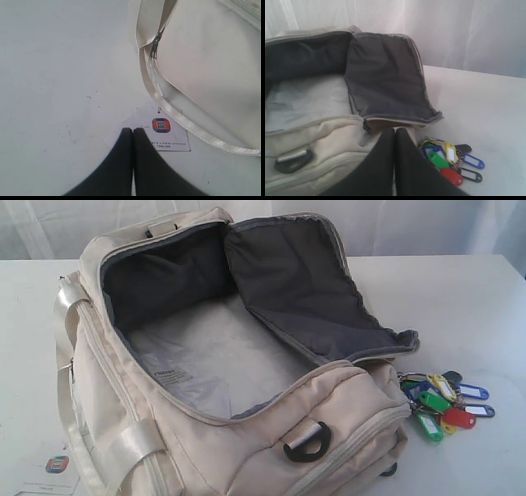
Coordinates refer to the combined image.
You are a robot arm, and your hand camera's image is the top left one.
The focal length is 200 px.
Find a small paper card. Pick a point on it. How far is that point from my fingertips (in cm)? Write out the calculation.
Where the fingertips would meet: pixel (132, 142), depth ~ 12.0 cm
Small paper card: pixel (165, 131), depth ~ 28.0 cm
Ahead = object depth - fingertip depth = 28.0 - 12.0 = 16.0 cm
Right of the fingertips ~ 4.8 cm
Down from the fingertips ~ 2.8 cm
Total distance = sqrt(ahead**2 + right**2 + down**2) = sqrt(16.0**2 + 4.8**2 + 2.8**2) = 16.9 cm
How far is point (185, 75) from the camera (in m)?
0.277
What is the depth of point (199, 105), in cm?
29.1
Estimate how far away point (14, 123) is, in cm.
29.1
